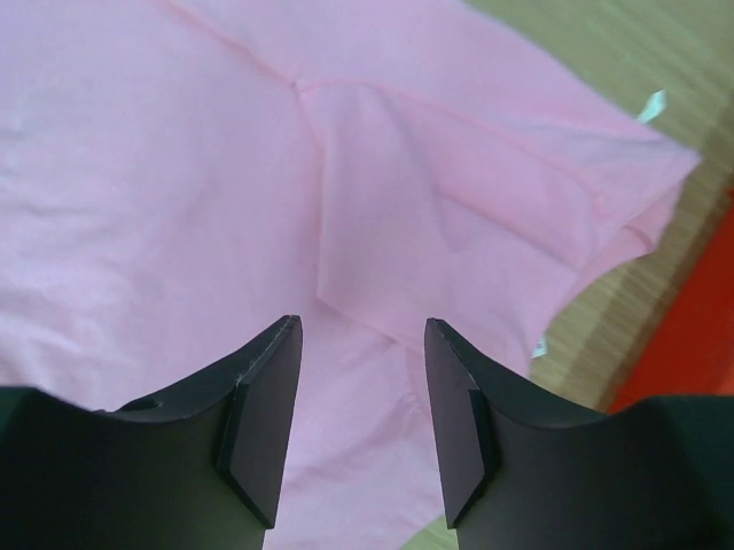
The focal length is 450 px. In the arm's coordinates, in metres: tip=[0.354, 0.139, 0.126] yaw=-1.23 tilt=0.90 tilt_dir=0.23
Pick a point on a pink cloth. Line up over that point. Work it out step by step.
Pink cloth: at (365, 166)
Going straight down, the gripper lands at: (336, 309)
Gap right in the image: about 0.015 m
Gap up in the image: about 0.082 m
Image right, in the arm's axes = (cos(yaw), sin(yaw)) = (cos(-1.23), sin(-1.23)) = (0.334, -0.942)
Image up, in the arm's axes = (-sin(yaw), cos(yaw)) = (0.942, 0.334)
Move = gap right * image right + gap up * image up = 0.015 * (0.334, -0.942) + 0.082 * (0.942, 0.334) = (0.082, 0.013) m
Target = tip + move = (0.354, 0.139) + (0.082, 0.013) = (0.436, 0.152) m
Distance to move = sqrt(0.082^2 + 0.013^2) = 0.083 m
Already lined up (within 0.02 m)? 0.083 >= 0.02, so no
